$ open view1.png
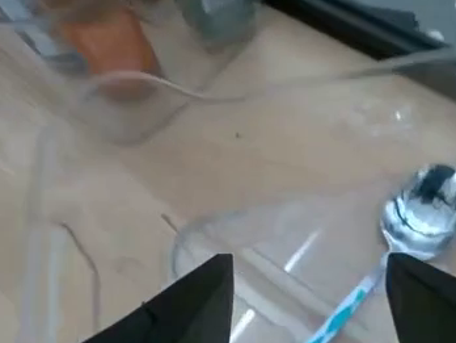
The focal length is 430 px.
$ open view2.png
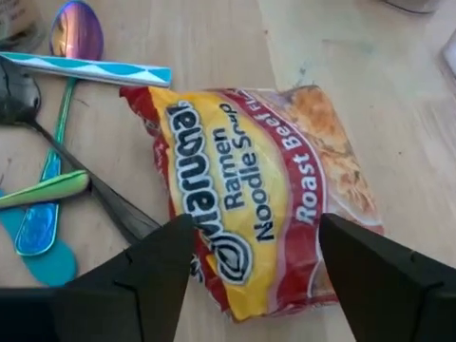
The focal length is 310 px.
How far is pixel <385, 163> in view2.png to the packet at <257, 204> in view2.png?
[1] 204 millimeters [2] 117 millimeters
[2]
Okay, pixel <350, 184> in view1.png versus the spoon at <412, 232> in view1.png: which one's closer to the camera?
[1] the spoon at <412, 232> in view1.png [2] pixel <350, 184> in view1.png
[1]
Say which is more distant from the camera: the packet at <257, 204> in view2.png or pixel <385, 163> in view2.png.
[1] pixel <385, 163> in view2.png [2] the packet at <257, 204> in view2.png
[1]
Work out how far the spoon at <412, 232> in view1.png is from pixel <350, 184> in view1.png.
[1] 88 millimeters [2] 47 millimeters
[2]
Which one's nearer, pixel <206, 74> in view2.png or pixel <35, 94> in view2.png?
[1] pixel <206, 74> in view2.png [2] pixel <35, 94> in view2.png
[2]
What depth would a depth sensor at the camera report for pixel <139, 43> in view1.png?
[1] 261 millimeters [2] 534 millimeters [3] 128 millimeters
[1]
